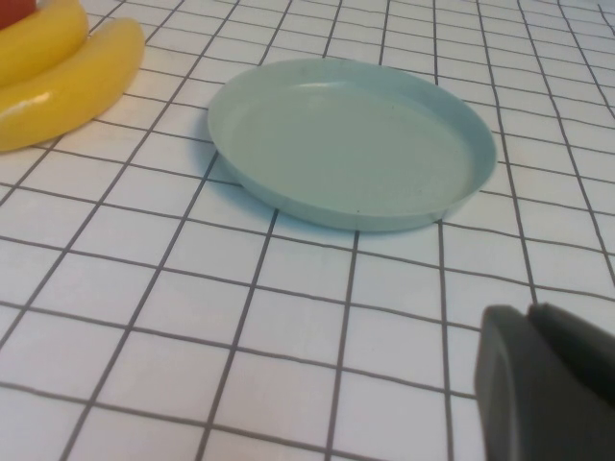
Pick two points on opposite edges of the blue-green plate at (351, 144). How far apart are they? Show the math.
Physical span ≈ 18.7 cm
Opposite edges: (207, 117), (491, 174)
Apparent span = √((491 − 207)² + (174 − 117)²) = 290 px
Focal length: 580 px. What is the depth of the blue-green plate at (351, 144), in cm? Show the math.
Distance = focal length × physical span / apparent span = 580 × 18.7 / 290 = 37.4 cm
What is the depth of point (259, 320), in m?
0.290
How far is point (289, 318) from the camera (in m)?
0.292
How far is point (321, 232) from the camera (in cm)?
34.4
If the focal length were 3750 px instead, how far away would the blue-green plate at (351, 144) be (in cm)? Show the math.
Distance = focal length × physical span / apparent span = 3750 × 18.7 / 290 = 241.8 cm
